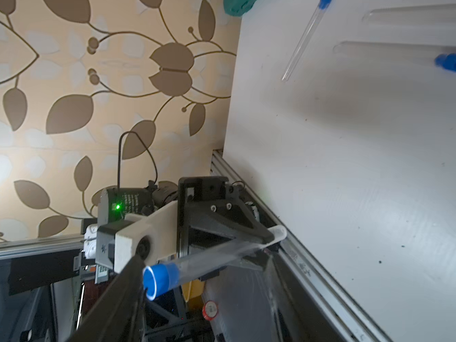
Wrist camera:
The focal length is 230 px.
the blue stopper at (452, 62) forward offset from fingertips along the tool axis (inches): 7.1
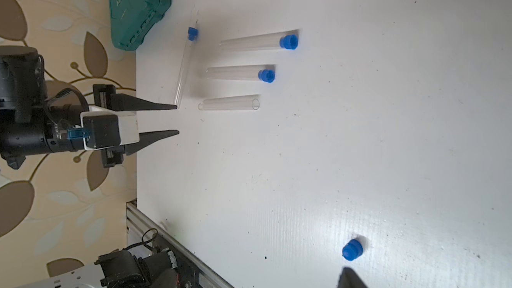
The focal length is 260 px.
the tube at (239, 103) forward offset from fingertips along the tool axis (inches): 12.2
